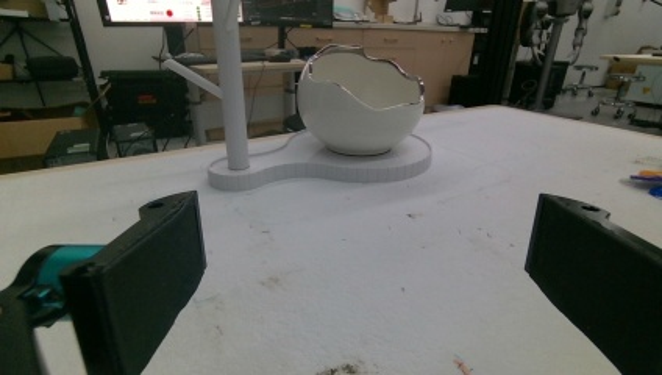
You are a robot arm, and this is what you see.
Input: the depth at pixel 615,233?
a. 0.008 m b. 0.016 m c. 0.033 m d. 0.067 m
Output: d
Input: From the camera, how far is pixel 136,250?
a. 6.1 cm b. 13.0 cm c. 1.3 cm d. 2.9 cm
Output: a
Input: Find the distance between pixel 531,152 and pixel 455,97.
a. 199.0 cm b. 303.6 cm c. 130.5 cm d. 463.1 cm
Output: b
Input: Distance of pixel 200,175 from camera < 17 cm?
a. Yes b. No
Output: b
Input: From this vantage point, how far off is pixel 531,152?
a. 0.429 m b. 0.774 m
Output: a
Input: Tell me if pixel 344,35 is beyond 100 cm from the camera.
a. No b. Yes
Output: b
